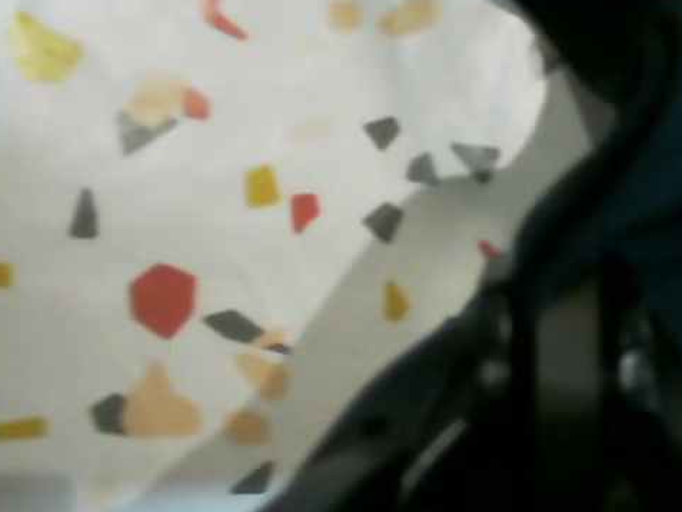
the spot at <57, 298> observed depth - 17.1 cm
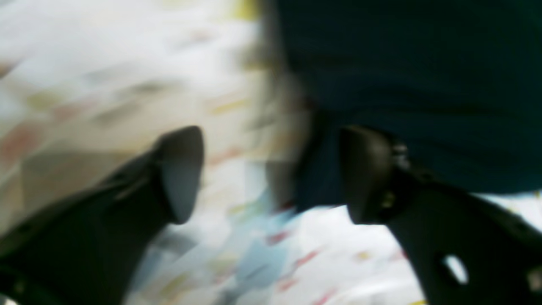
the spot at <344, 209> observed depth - 15.0 cm
